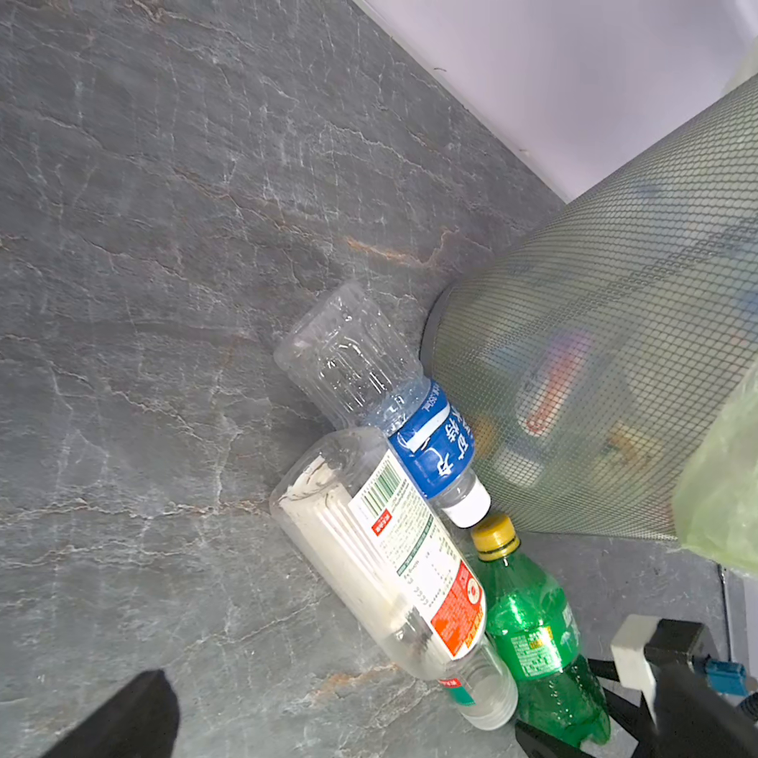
Q: In the camera view, does sliding the green bottle @ (532,630) away from the blue-labelled bottle @ (345,357) mean moving it left or right?
A: right
Q: Cutting a strip off one side of this photo to lose the blue-labelled bottle @ (345,357) but keep the green bottle @ (532,630), which side should I cut, right or left?
A: left
